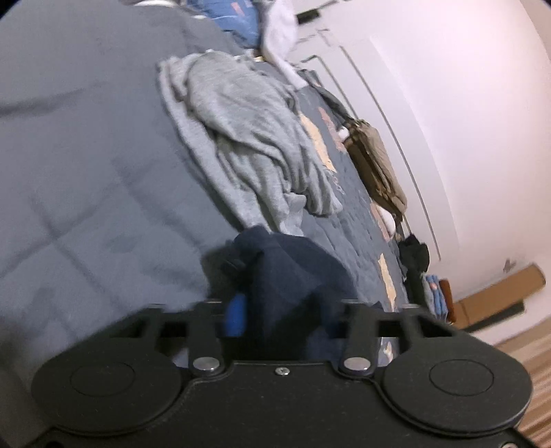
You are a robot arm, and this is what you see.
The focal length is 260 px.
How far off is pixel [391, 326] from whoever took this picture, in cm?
8.6 centimetres
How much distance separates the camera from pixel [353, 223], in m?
0.692 metres
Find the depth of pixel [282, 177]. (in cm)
24.0 centimetres
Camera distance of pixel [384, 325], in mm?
87 millimetres
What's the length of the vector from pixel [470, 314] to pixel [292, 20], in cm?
236.5 centimetres
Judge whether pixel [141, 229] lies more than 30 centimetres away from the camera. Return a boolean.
false
